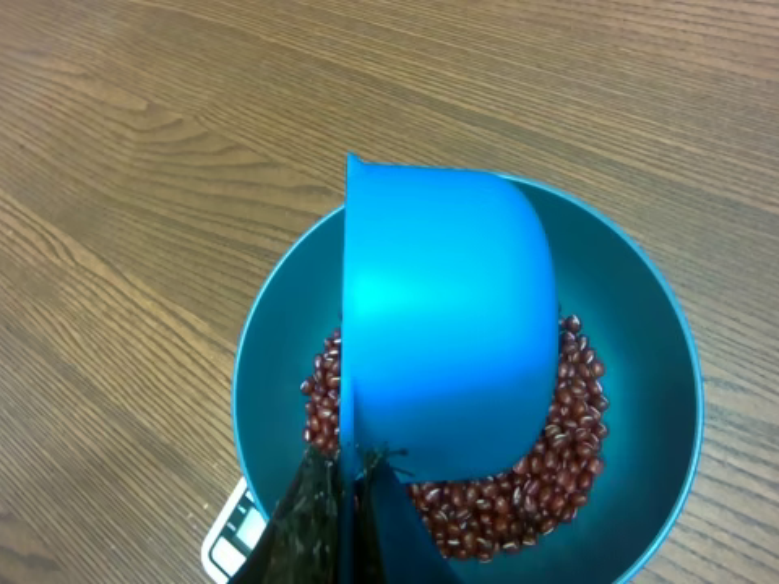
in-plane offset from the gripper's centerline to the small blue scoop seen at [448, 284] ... 2 cm right, 3 cm up
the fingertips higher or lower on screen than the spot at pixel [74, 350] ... lower
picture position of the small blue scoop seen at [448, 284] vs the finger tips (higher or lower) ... higher
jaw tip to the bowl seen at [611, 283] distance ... 16 cm
